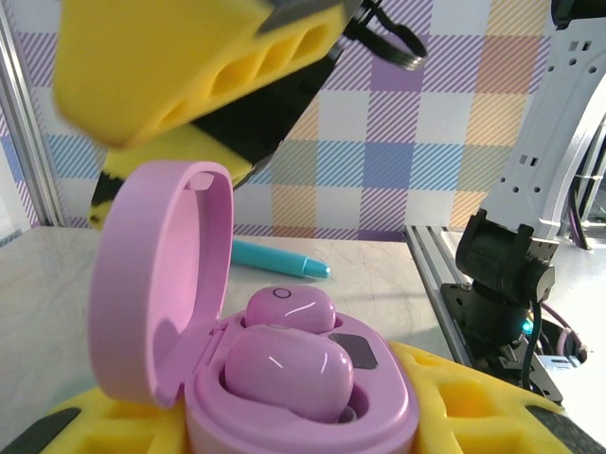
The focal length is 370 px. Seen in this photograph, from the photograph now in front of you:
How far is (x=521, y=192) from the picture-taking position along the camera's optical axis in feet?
1.179

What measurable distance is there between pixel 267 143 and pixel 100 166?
701 millimetres

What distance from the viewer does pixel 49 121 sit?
710 millimetres

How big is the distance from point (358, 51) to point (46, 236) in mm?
648

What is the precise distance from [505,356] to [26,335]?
0.553 m

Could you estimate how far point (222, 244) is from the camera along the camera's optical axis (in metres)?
0.094

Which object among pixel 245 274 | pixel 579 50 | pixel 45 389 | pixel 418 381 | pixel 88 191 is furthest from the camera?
pixel 88 191

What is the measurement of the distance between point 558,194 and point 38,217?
885 mm

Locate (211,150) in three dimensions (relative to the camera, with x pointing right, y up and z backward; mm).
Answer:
(-34, 31, -149)

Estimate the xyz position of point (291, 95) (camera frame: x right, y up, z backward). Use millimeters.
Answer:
(-3, 52, -144)

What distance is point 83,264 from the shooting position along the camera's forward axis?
1.941 feet

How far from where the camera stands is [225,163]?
0.489 ft

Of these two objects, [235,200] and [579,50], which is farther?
[235,200]

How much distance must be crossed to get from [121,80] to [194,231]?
0.112 ft

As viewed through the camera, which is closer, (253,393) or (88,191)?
(253,393)

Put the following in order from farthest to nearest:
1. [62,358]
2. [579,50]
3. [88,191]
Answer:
[88,191]
[62,358]
[579,50]

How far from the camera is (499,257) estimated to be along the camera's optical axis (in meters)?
0.369

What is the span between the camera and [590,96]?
320 mm

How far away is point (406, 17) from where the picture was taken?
1.947 feet

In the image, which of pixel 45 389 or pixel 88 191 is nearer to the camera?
pixel 45 389

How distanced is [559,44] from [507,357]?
0.318 meters

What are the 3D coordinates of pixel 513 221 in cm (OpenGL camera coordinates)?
(21.2, 0.6, -36.2)

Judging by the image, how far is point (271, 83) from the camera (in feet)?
0.465
